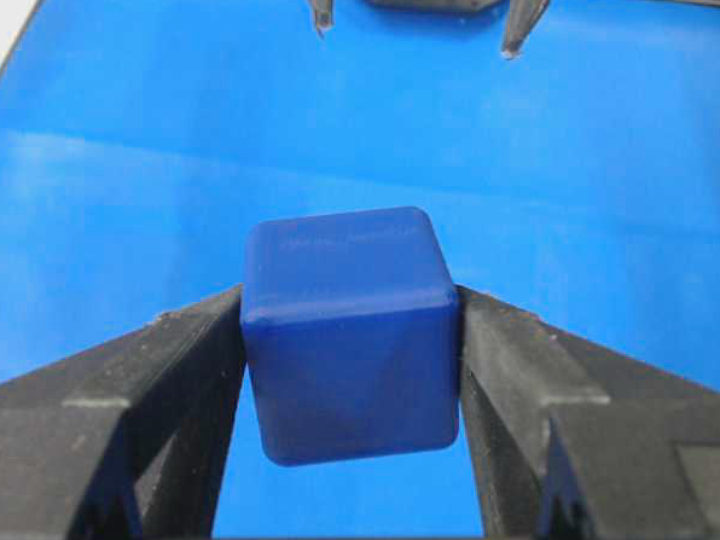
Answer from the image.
> how far away is the blue cloth at (112, 191) from pixel (627, 440)
[m] Just the number.
0.475
> how far away is pixel (297, 433) from the blue block at (349, 337)
[m] Just the number.
0.022
> how far away is pixel (19, 126) from pixel (713, 65)
[m] Just the number.
0.524
> how far away is pixel (173, 344) from pixel (262, 137)
[m] Just the number.
0.456
> How far away does the blue block at (349, 337) sit from the point where this was shot in m? Just the number.
0.132
> i need the depth for the blue cloth at (112, 191)
[m] Just the number.
0.513
> More than 0.2 meters between the camera and pixel (297, 433)? Return a boolean.
false
